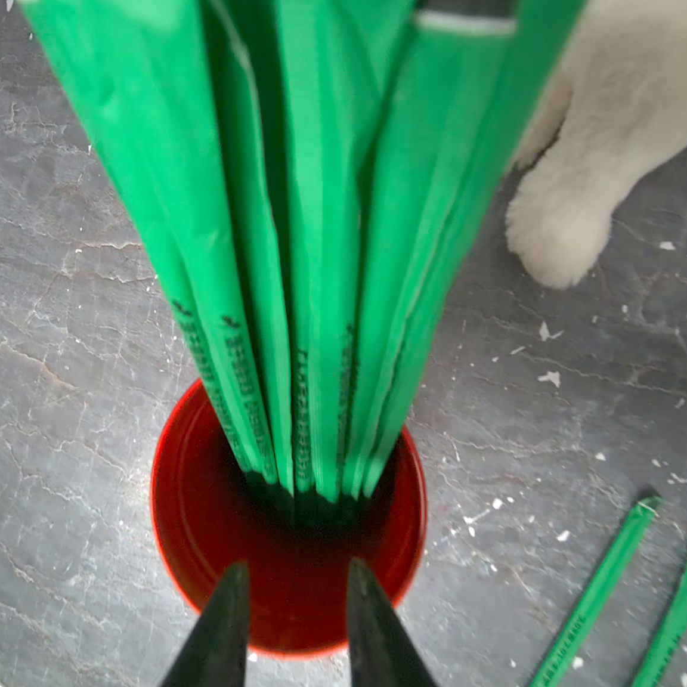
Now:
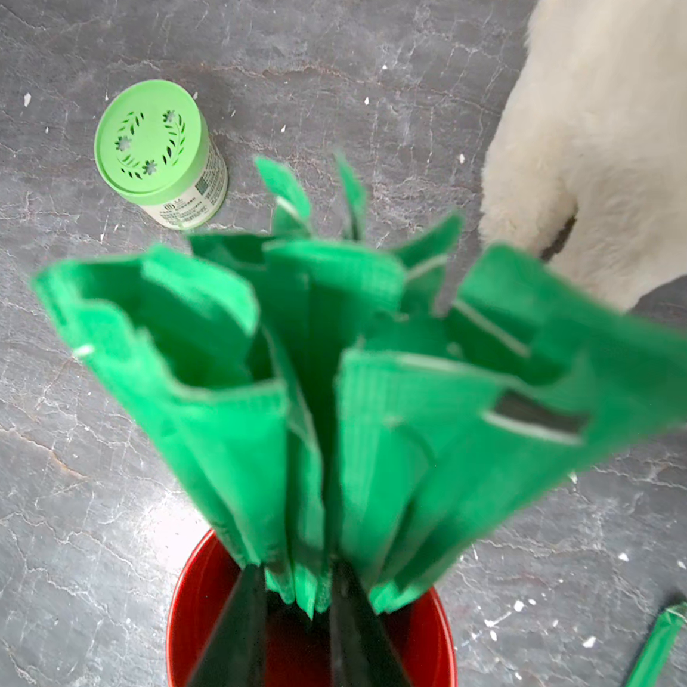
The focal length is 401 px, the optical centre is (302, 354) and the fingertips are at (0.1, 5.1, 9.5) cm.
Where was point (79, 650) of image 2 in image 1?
[74, 551]
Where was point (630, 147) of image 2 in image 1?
[628, 7]
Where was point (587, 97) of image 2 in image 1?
out of view
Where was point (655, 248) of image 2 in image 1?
[646, 119]
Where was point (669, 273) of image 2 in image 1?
[660, 151]
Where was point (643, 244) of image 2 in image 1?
[634, 115]
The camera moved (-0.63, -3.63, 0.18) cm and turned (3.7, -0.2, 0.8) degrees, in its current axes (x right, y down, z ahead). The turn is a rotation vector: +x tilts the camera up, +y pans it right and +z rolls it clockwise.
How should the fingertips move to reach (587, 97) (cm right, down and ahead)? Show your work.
Match in image 1: out of view, so can't triangulate
Depth ≈ 16.2 cm
Right of the camera ≈ 11.6 cm
Down from the camera ≈ -9.7 cm
From the fingertips = (right, down, depth) - fingertips = (11.6, -9.7, 16.2) - (0.1, 5.1, 9.5) = (11.5, -14.8, 6.7) cm
Between the fingers? no
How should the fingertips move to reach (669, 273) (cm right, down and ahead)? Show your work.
Match in image 1: (660, 151)
Lens distortion: small
With the camera's turn undone = (660, 151) rotated by (-3.7, 0.2, -0.8) degrees = (649, 177)
Disparity in y = 177 - 273 = -96 px
Pixels from centre = 177 - 354 = -177 px
Depth = (focal length × move down - pixels from centre × move ahead) / disparity = (401 × (-3.63) - (-177) × 0.18) / (-96) = (-1455.63 - (-31.86)) / (-96) = -1423.77 / (-96) = 14.8 cm
Right of the camera ≈ 13.6 cm
Down from the camera ≈ -2.8 cm
From the fingertips = (right, down, depth) - fingertips = (13.6, -2.8, 14.8) - (0.1, 5.1, 9.5) = (13.5, -7.9, 5.3) cm
Between the fingers? no
